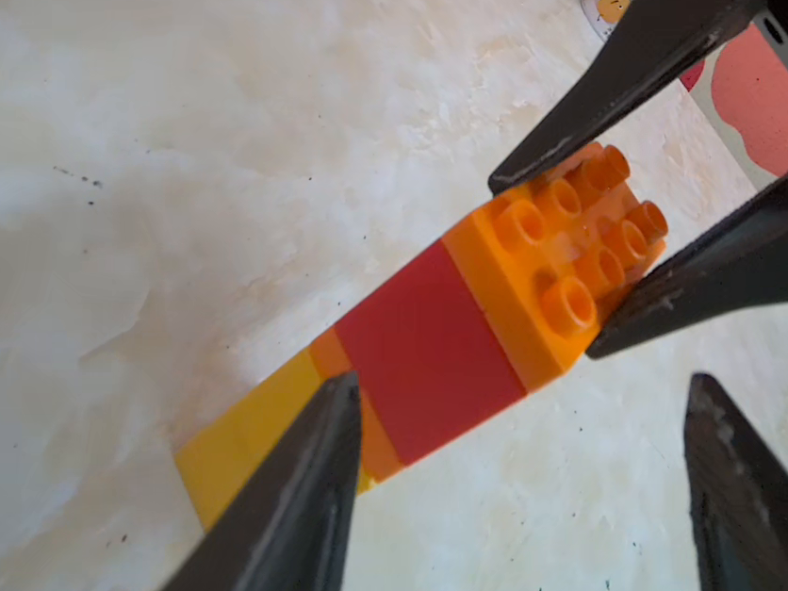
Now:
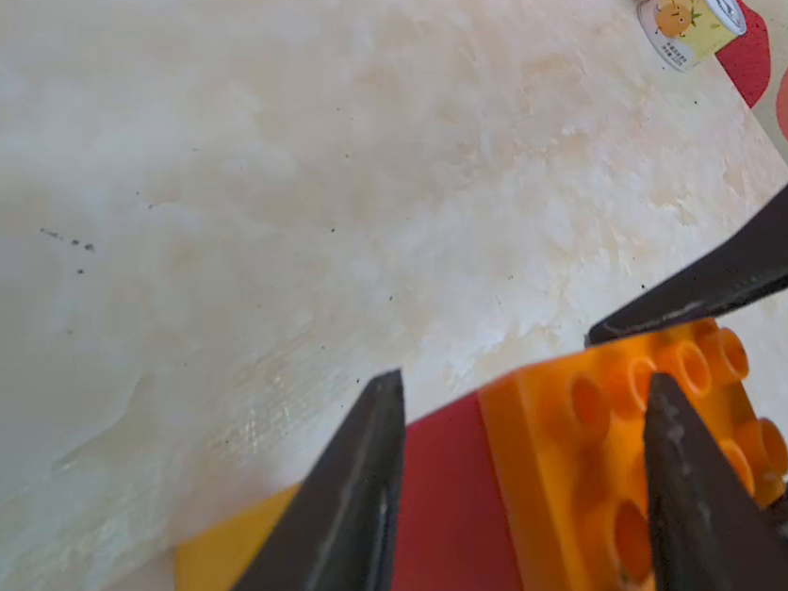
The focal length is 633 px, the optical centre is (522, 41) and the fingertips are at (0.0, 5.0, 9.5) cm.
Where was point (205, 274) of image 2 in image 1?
[200, 209]
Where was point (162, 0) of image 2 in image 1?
out of view
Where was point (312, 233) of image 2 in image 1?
[292, 180]
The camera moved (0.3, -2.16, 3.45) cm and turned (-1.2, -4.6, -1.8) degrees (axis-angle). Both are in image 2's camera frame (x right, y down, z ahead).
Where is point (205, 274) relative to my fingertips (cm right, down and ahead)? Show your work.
In image 1: (200, 209)
Lens distortion: small
Corrected for the turn = (200, 209) rotated by (1.2, 4.6, 1.8) degrees = (258, 180)
Parallax in y = 180 - 274 = -94 px
Pixels from centre = 180 - 41 = 139 px
Depth = (focal length * move down - pixels from centre * move ahead) / parallax = (633 * (-2.16) - 139 * 3.45) / (-94) = (-1367.28 - 479.55) / (-94) = -1846.83 / (-94) = 19.6 cm
Right of the camera ~ -9.8 cm
Down from the camera ~ 6.8 cm
From the fingertips = (right, down, depth) - fingertips = (-9.8, 6.8, 19.6) - (0.0, 5.0, 9.5) = (-9.8, 1.8, 10.1) cm
Is that point where the fingertips would close? no
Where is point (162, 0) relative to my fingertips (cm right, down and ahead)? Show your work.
In image 1: out of view, so can't triangulate
Depth ~ 24.8 cm
Right of the camera = (x - centre x) * depth / focal length = (162 - 522) * 24.8 / 633 = -14.1 cm
Down from the camera = (y - centre y) * depth / focal length = (0 - 41) * 24.8 / 633 = -1.6 cm
From the fingertips = (right, down, depth) - fingertips = (-14.1, -1.6, 24.8) - (0.0, 5.0, 9.5) = (-14.1, -6.6, 15.3) cm
Is that point where the fingertips would close? no
